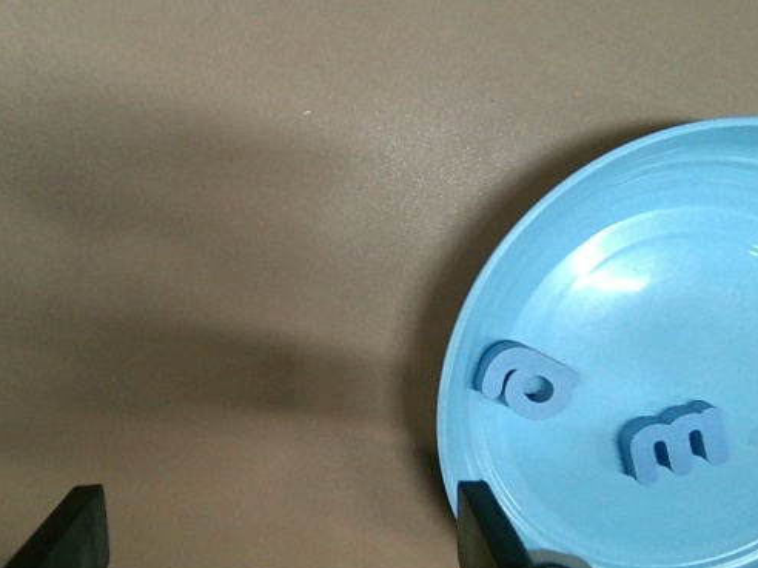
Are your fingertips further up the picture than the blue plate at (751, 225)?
no
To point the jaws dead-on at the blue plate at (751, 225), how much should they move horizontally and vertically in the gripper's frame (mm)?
right 165 millimetres, up 71 millimetres
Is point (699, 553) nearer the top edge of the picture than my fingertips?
no
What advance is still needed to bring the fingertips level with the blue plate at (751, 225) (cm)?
about 5.4 centimetres
